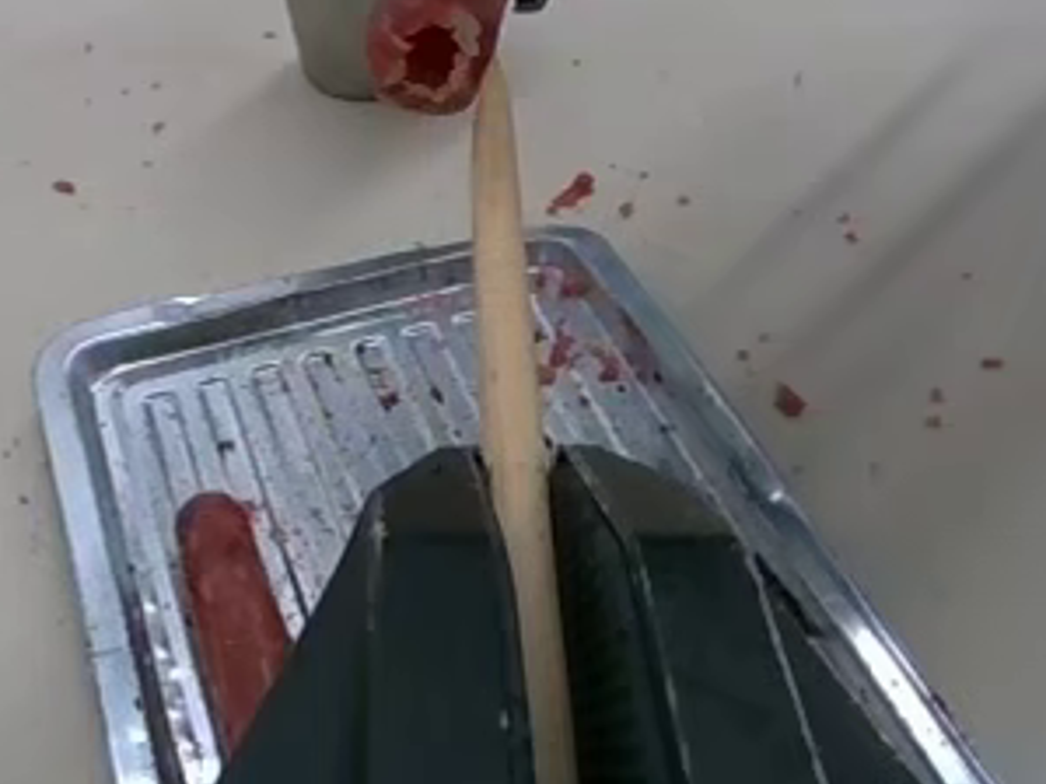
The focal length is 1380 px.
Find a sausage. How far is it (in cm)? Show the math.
Position in the image: (239, 631)
Opposite edges: (193, 630), (282, 612)
Size in the image = √((282 − 193)² + (630 − 612)²) = 91 px
Physical size ≈ 1.6 cm
Distance = focal length × physical size ÷ size in the image = 1380 × 1.6 ÷ 91 = 24.3 cm
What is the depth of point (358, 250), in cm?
33.4
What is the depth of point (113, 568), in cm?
26.2
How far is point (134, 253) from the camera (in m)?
0.343
